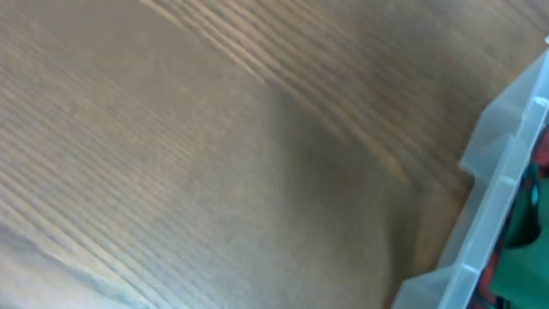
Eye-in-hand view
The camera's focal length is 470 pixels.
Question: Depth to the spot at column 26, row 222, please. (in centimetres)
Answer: 33.7 centimetres

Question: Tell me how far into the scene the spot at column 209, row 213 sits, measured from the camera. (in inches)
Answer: 13.6 inches

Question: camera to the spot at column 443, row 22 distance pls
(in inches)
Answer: 15.6 inches

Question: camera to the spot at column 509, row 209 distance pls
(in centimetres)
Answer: 22.7 centimetres

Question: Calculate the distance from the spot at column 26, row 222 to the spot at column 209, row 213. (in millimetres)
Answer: 123 millimetres

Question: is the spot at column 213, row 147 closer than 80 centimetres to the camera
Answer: yes

